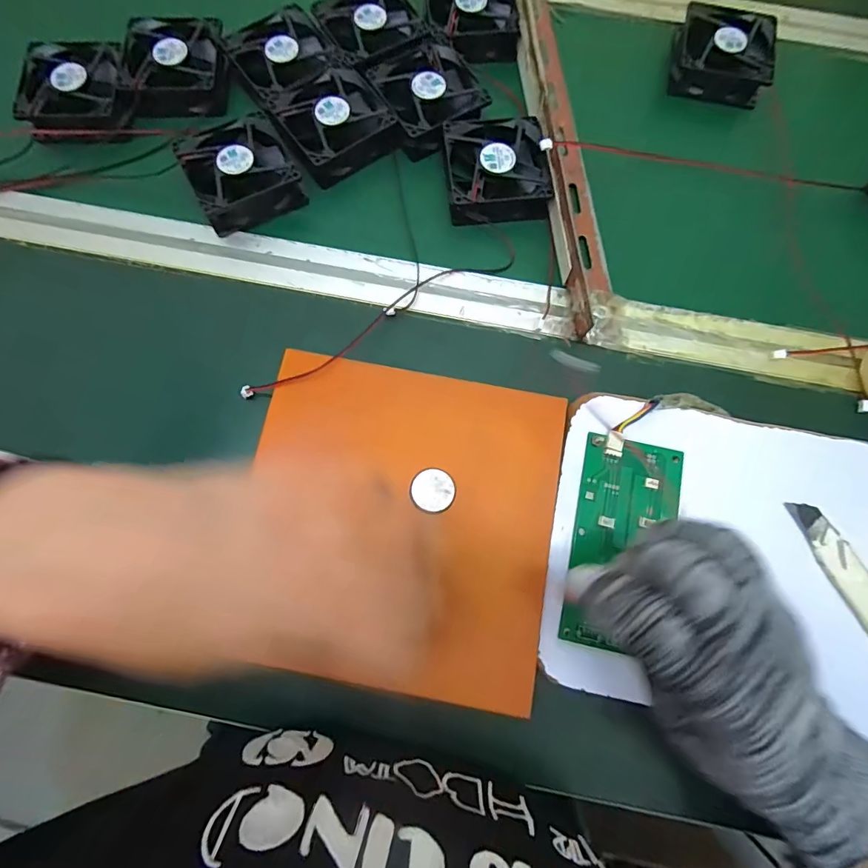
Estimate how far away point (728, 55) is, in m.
0.384
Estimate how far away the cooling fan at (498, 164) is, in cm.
36.1
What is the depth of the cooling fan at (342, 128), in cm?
37.1
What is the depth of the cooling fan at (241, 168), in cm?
36.1
